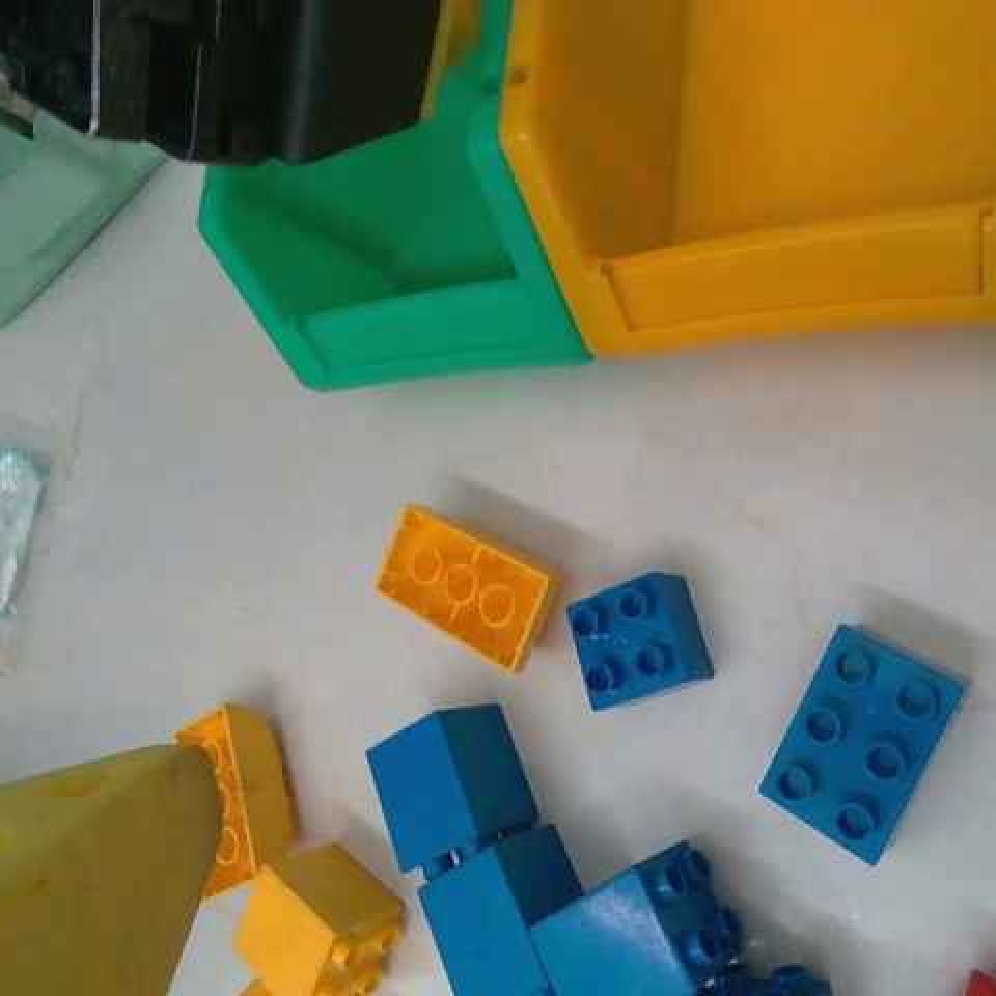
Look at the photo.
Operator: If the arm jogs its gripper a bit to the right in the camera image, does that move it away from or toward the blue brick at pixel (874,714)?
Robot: Toward.
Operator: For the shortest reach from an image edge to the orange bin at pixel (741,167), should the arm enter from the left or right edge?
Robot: Right.
